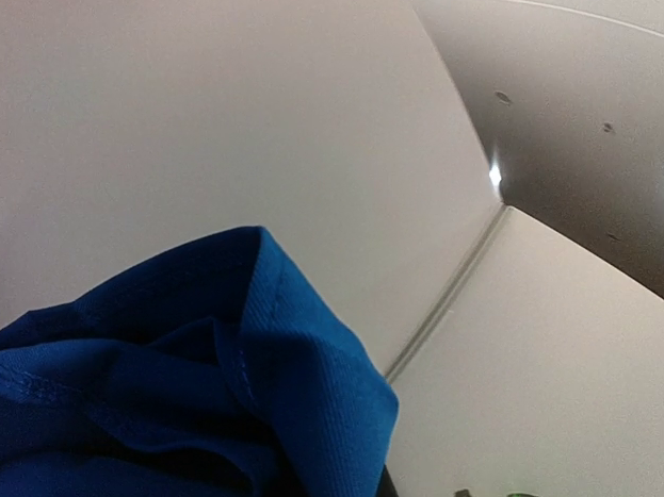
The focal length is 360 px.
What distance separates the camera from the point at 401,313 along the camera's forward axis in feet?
2.615

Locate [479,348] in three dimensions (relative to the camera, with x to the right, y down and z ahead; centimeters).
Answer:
(35.2, 23.9, 79.1)

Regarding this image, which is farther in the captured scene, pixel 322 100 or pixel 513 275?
pixel 513 275

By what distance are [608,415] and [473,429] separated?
1.052 feet

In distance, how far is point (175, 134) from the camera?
0.307 metres

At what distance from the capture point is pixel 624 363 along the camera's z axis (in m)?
0.579

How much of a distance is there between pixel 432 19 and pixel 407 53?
5.130 feet

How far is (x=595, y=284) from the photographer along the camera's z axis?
26.48 inches

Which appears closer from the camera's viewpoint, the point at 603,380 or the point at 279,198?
the point at 279,198

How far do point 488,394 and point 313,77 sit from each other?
753mm

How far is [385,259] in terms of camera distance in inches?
25.45

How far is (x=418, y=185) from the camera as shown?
0.607m

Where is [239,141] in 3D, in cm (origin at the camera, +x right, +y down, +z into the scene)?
(-9.7, -11.3, 35.8)

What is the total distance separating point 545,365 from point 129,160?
852mm

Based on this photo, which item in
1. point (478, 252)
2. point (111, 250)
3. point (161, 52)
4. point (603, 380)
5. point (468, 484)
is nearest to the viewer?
point (161, 52)

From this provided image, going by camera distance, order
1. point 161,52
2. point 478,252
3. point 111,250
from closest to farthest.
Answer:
point 161,52
point 111,250
point 478,252

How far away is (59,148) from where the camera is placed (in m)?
0.238

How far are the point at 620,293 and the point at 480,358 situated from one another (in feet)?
1.230

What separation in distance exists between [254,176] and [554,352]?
73.2 cm

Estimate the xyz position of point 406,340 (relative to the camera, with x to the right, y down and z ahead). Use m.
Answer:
(0.191, 0.235, 0.889)

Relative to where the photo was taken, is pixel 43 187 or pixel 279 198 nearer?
pixel 43 187

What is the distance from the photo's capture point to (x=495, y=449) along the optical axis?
26.84 inches

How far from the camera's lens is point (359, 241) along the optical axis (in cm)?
57.1
